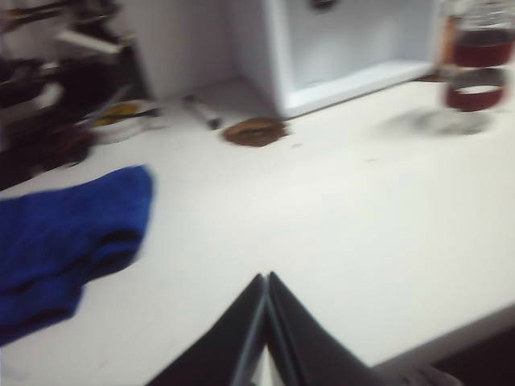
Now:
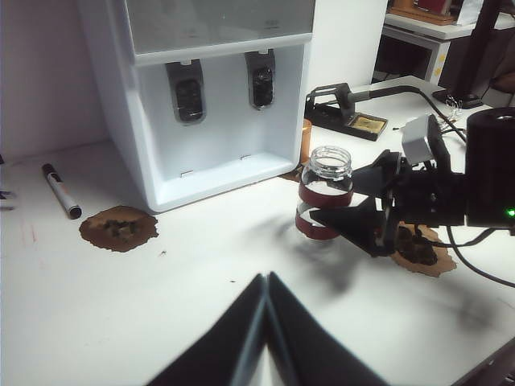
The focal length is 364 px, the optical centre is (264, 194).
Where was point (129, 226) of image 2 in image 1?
[261, 131]
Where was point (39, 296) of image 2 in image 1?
[191, 178]
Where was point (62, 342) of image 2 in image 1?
[212, 206]
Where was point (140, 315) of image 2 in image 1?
[279, 187]
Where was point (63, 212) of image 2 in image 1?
[205, 126]
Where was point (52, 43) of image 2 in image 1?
out of view
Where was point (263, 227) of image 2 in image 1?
[399, 119]
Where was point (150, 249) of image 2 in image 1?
[284, 144]
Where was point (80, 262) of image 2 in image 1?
[222, 156]
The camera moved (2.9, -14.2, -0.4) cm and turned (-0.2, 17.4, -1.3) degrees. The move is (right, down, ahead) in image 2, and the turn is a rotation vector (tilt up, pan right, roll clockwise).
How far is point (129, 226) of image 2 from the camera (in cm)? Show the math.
In image 1: (261, 131)
Lens distortion: small
Corrected for the turn = (261, 131) rotated by (0.2, -17.4, 1.3) degrees = (148, 125)
Parallax in y = 125 − 226 = -101 px
Pixels from centre = 125 − 194 = -69 px
Depth = (focal length × move down − pixels from centre × move ahead) ÷ parallax = (364 × (-14.2) − (-69) × (-0.4)) ÷ (-101) = (-5168.8 − 27.6) ÷ (-101) = -5196.4 ÷ (-101) = 51.4 cm
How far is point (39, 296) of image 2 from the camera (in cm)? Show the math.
In image 1: (191, 178)
Lens distortion: small
Corrected for the turn = (191, 178) rotated by (0.2, -17.4, 1.3) degrees = (65, 172)
Parallax in y = 172 − 296 = -124 px
Pixels from centre = 172 − 194 = -22 px
Depth = (focal length × move down − pixels from centre × move ahead) ÷ parallax = (364 × (-14.2) − (-22) × (-0.4)) ÷ (-124) = (-5168.8 − 8.8) ÷ (-124) = -5177.6 ÷ (-124) = 41.8 cm
